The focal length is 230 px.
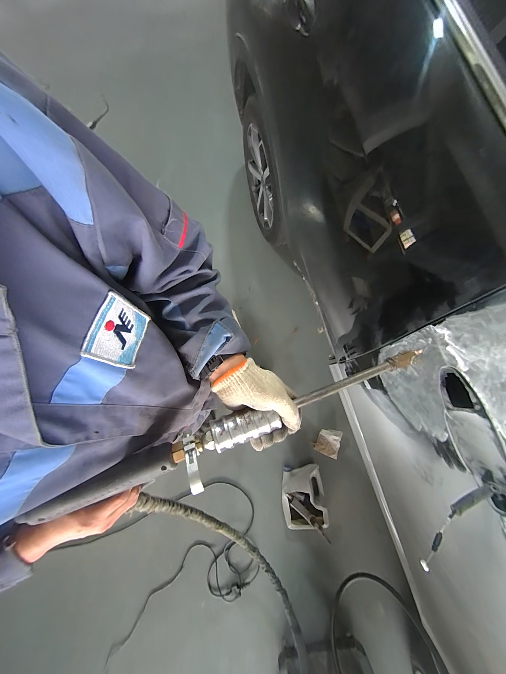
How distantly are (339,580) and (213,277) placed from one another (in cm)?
173.5

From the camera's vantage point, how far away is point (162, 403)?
313 millimetres

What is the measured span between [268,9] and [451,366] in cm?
197.7

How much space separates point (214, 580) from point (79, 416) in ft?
5.68

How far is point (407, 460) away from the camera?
1.986ft

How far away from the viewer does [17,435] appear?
161 millimetres

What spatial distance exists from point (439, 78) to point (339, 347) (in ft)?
2.46

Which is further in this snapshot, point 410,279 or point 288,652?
point 288,652

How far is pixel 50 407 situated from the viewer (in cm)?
18.9

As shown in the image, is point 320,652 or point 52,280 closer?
point 52,280

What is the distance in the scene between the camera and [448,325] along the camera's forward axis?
39.4 cm

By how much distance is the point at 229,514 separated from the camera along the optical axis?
4.360 ft

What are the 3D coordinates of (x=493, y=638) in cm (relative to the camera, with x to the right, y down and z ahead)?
(50.7, 63.4, 47.5)

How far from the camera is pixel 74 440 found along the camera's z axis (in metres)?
0.21

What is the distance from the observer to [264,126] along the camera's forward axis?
1.05 meters

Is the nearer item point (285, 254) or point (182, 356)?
point (182, 356)

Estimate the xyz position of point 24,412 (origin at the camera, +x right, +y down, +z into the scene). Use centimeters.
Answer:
(-15.9, 5.2, 15.7)

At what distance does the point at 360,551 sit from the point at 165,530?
108.3 cm

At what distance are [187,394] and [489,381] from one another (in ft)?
1.57

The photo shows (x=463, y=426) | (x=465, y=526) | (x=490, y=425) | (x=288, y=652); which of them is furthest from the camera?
(x=288, y=652)

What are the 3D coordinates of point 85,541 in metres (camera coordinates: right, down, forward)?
(-0.983, 1.199, 1.320)

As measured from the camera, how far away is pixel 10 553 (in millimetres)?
285

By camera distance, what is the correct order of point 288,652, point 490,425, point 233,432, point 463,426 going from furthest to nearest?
point 288,652, point 463,426, point 490,425, point 233,432
